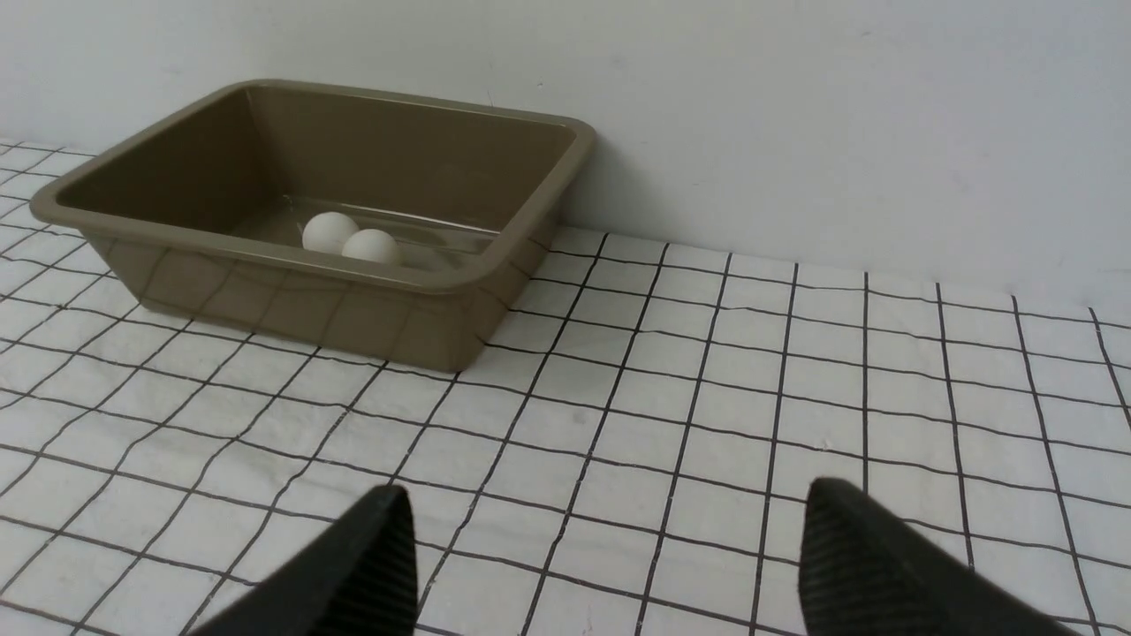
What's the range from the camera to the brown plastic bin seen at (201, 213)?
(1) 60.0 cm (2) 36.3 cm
1
